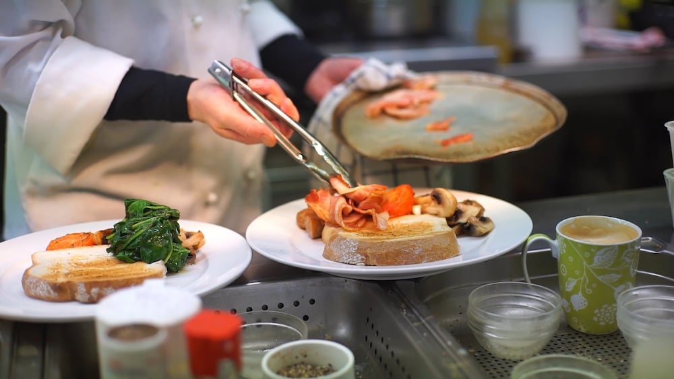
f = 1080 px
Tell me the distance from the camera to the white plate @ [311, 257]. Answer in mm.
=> Approximately 1045 mm.
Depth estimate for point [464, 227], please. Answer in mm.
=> Approximately 1087 mm.
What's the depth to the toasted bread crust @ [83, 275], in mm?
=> Approximately 961 mm.
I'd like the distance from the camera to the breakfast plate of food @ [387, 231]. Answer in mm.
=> Approximately 1062 mm.
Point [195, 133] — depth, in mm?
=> Approximately 1348 mm.
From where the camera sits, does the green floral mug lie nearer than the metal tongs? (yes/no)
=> Yes.
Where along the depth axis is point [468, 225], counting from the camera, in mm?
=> Approximately 1086 mm.
